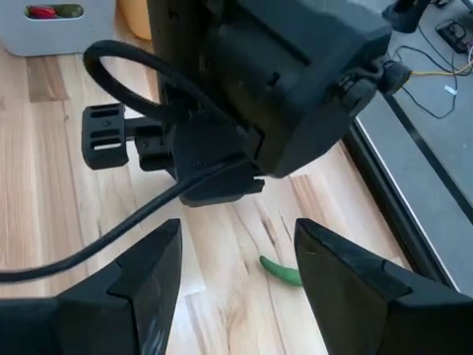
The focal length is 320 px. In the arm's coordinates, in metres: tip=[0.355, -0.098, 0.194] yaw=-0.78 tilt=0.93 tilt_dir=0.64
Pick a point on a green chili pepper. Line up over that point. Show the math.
Green chili pepper: pixel (287, 274)
Spot straight below the gripper: (174, 319)
Error right in the picture ~ 0.103 m
Error up in the picture ~ 0.041 m
Picture right, in the arm's axes = (cos(yaw), sin(yaw)) = (cos(-0.78), sin(-0.78)) = (0.711, -0.703)
Picture up, in the arm's axes = (-sin(yaw), cos(yaw)) = (0.703, 0.711)
Move = error right * picture right + error up * picture up = 0.103 * (0.711, -0.703) + 0.041 * (0.703, 0.711) = (0.102, -0.043) m
Target = tip + move = (0.355, -0.098) + (0.102, -0.043) = (0.457, -0.141) m
Length of the move = sqrt(0.102**2 + (-0.043)**2) = 0.111 m
Lined up before the move (within 0.02 m)? 0.111 >= 0.02, so no
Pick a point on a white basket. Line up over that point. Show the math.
White basket: pixel (33, 37)
Spot straight below the gripper: (174, 319)
Error right in the picture ~ -0.177 m
Error up in the picture ~ 0.269 m
Picture right, in the arm's axes = (cos(yaw), sin(yaw)) = (cos(-0.78), sin(-0.78)) = (0.711, -0.703)
Picture up, in the arm's axes = (-sin(yaw), cos(yaw)) = (0.703, 0.711)
Move = error right * picture right + error up * picture up = -0.177 * (0.711, -0.703) + 0.269 * (0.703, 0.711) = (0.063, 0.316) m
Target = tip + move = (0.355, -0.098) + (0.063, 0.316) = (0.418, 0.218) m
Length of the move = sqrt(0.063**2 + 0.316**2) = 0.322 m
Lined up before the move (within 0.02 m)? 0.322 >= 0.02, so no
